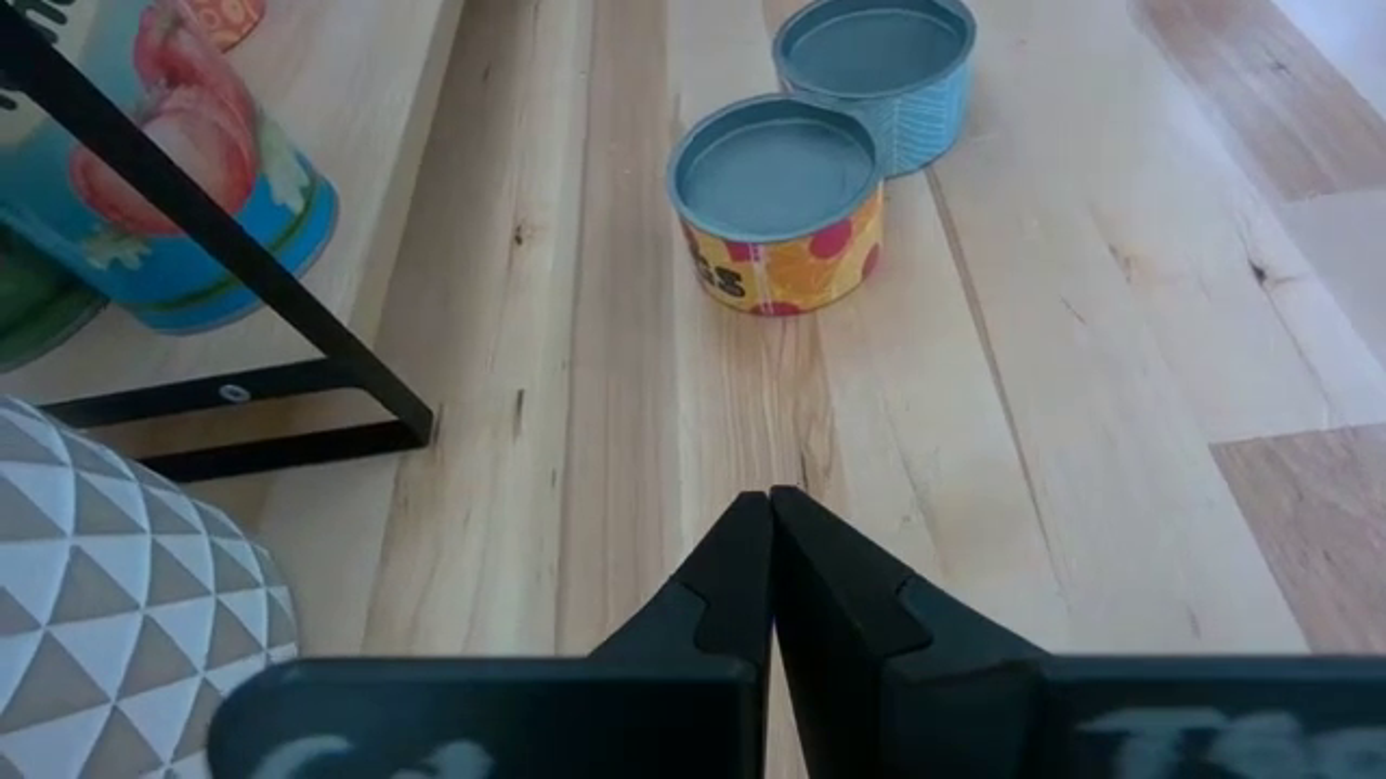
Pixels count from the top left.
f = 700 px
The answer for where the yellow-and-orange can at pixel (776,195) is vertically in the image relative to the white patterned pot at pixel (146,609) is up.
toward the yellow-and-orange can at pixel (776,195), the camera-relative depth direction for the white patterned pot at pixel (146,609): farther
For the blue can at pixel (873,55) to get to the white patterned pot at pixel (146,609), it must be dragged across the image to the left.
